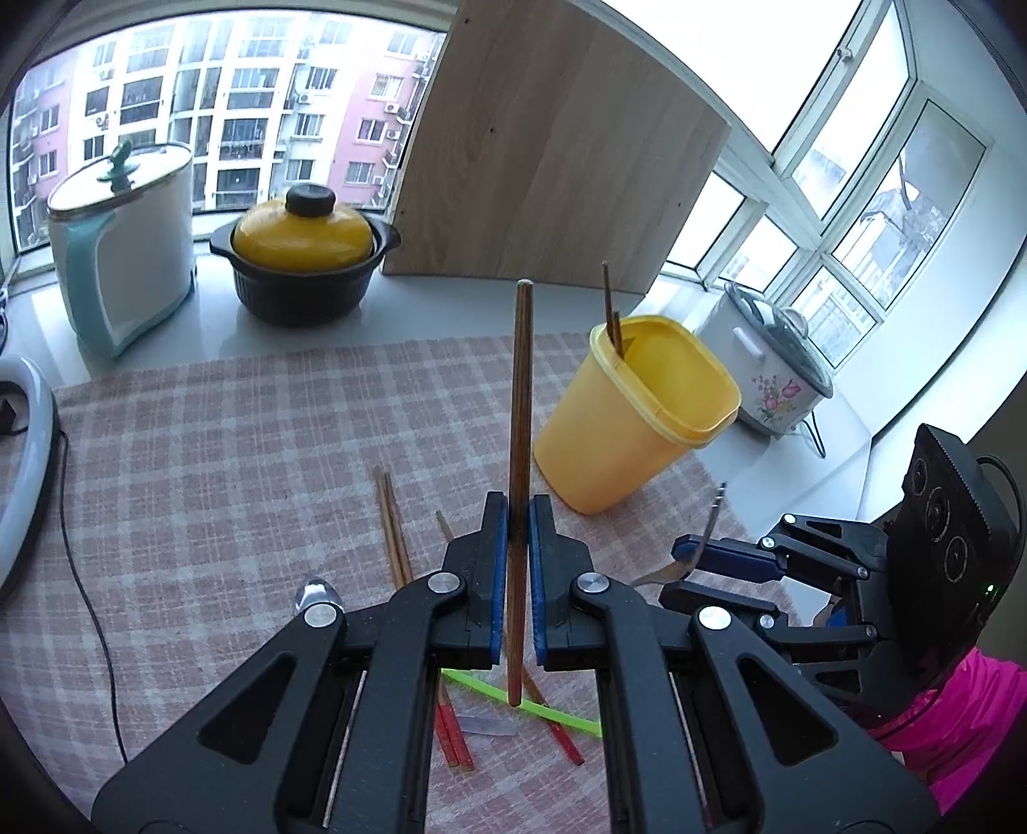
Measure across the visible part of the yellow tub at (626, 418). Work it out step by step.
Physical span ≈ 10.0 cm
Edges: (589, 352), (664, 467)
Span in pixels = √((664 - 589)² + (467 - 352)²) = 137 px
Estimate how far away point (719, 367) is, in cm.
33.2
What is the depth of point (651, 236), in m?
0.661
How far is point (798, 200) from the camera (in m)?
0.893
